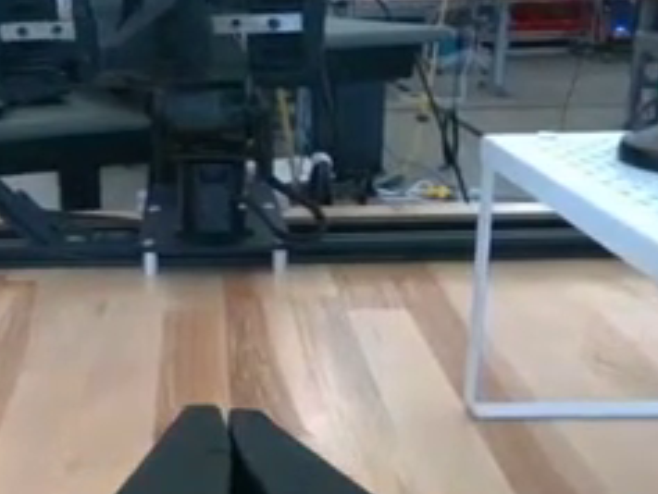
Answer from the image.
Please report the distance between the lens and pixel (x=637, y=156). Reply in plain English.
About 42.1 cm from the camera.
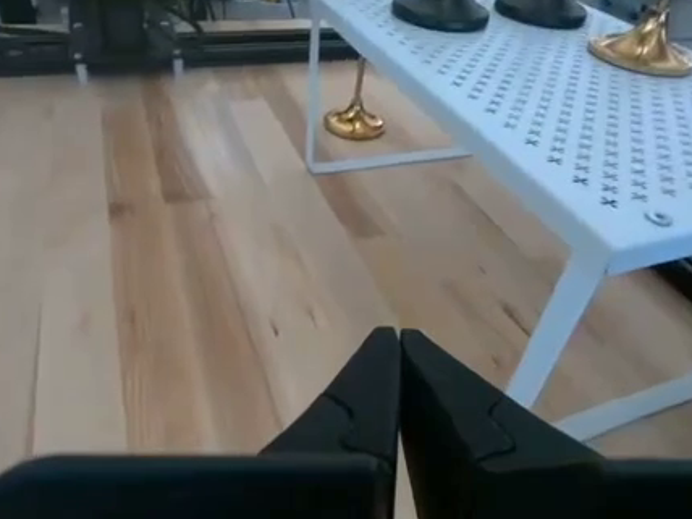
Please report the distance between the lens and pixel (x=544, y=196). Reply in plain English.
About 20.2 cm from the camera.
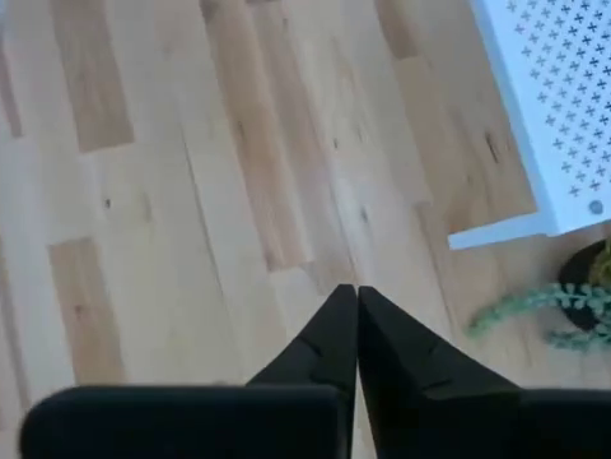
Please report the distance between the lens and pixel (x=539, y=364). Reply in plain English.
About 39.1 cm from the camera.
